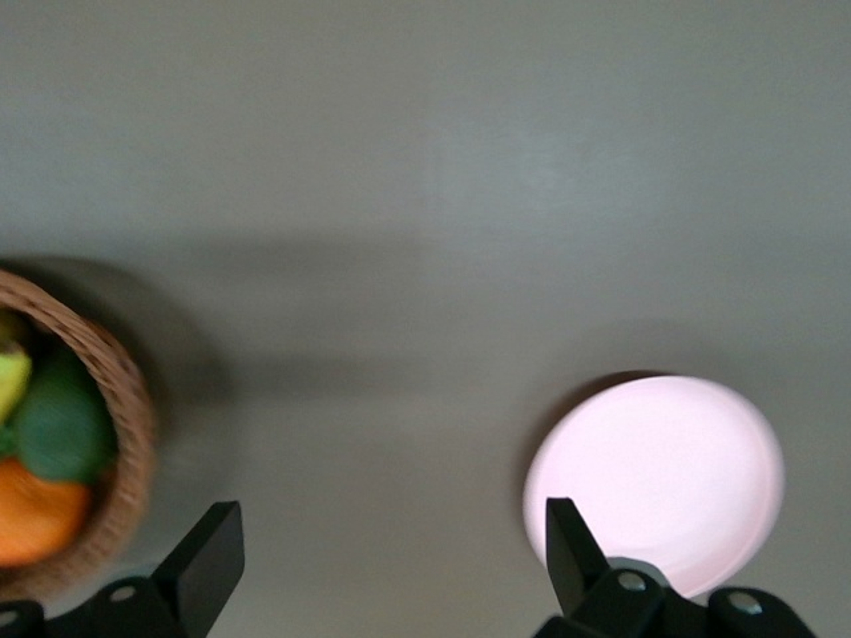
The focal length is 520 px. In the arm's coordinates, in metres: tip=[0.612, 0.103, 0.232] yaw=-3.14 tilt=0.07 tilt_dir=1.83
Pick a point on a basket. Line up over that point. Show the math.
Basket: at (122, 504)
Where the gripper would land: (406, 342)
Offset right in the image: about -0.189 m
Offset up in the image: about -0.091 m
Image right, in the arm's axes = (cos(yaw), sin(yaw)) = (cos(-3.14), sin(-3.14)) = (-1.000, -0.002)
Image up, in the arm's axes = (-sin(yaw), cos(yaw)) = (0.002, -1.000)
Move = offset right * image right + offset up * image up = -0.189 * (-1.000, -0.002) + (-0.091) * (0.002, -1.000) = (0.189, 0.091) m
Goal = tip + move = (0.612, 0.103) + (0.189, 0.091) = (0.801, 0.194) m
Length of the move = sqrt(0.189^2 + 0.091^2) = 0.210 m
Lined up before moving (within 0.02 m)? 0.210 >= 0.02, so no
